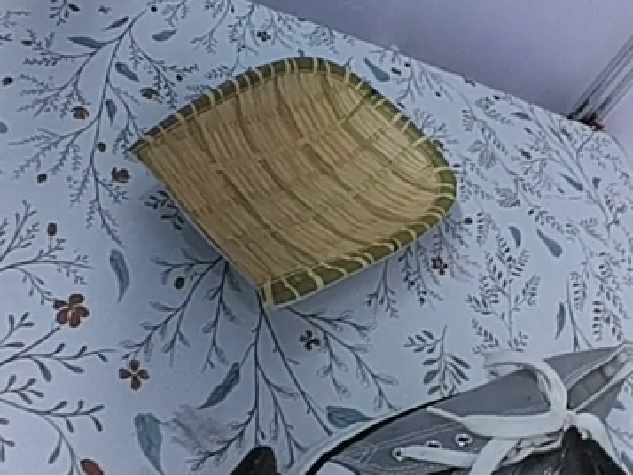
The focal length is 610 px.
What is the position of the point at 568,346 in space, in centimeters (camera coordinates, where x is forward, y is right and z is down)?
(42.5, 18.7, 8.6)

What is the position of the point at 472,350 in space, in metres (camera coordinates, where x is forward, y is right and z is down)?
(0.387, 0.101, 0.076)

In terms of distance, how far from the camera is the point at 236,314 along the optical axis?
336 millimetres

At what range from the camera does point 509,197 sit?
0.51 m

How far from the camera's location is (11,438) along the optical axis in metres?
0.24

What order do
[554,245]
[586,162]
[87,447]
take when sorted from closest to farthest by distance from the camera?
1. [87,447]
2. [554,245]
3. [586,162]

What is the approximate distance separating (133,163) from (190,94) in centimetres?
8.6

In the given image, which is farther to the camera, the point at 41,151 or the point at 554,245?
the point at 554,245

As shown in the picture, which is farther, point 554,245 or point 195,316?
point 554,245

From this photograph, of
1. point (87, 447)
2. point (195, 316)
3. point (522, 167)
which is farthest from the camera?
point (522, 167)

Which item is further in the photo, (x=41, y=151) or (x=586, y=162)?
(x=586, y=162)

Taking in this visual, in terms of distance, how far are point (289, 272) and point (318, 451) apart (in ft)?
0.33

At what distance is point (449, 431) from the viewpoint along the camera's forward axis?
281 mm

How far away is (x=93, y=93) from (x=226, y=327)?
0.617 feet

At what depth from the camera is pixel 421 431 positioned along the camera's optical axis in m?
0.29

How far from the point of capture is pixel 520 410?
0.29 m

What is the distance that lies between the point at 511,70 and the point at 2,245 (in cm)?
61.2

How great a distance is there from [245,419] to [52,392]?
9.7cm

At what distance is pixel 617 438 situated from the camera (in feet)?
1.26

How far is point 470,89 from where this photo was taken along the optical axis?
608 mm

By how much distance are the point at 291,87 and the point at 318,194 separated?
9.0cm

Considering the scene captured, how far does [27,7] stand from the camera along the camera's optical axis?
40.8 centimetres

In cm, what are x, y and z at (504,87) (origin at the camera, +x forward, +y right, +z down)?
(72.2, 23.7, -18.9)
